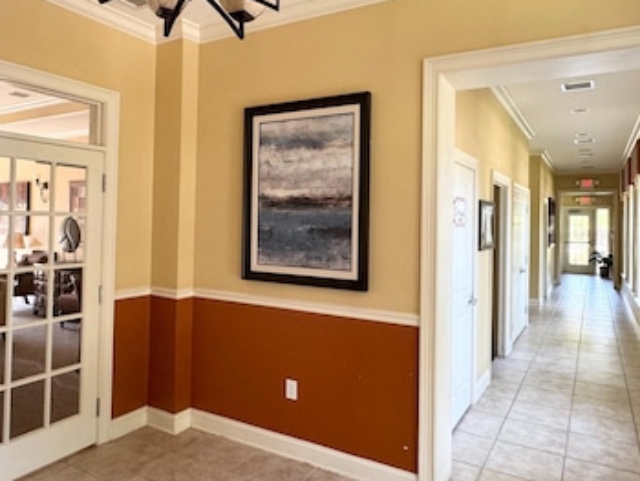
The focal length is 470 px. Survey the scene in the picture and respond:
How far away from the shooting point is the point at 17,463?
9.56ft

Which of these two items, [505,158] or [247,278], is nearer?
[247,278]

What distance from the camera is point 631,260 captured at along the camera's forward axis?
8.47 meters

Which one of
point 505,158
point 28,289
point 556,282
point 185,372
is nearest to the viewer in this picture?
point 28,289

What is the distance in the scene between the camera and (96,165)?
3180 mm

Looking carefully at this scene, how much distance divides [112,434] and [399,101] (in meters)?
2.97

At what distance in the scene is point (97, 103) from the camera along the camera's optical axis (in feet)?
10.5

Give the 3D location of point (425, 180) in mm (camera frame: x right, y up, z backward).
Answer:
(597, 349, -2648)

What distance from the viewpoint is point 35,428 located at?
3023mm

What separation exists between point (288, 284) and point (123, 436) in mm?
1649

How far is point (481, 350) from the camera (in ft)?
14.9

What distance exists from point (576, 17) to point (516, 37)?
28 centimetres

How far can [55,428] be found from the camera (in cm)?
311

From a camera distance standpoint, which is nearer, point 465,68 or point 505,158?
point 465,68

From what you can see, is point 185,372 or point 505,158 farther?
point 505,158

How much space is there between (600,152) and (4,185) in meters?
9.70

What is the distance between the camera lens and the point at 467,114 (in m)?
3.87

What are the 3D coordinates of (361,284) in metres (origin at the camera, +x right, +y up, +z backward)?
(0.25, -0.25, -2.86)

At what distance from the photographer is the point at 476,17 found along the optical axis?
2.47m

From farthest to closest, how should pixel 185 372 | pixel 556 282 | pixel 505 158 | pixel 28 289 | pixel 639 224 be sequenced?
pixel 556 282 → pixel 639 224 → pixel 505 158 → pixel 185 372 → pixel 28 289

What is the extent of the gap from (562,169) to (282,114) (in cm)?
1132

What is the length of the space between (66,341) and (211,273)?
101cm

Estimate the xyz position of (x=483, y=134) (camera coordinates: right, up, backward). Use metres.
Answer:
(1.58, 1.04, -4.48)
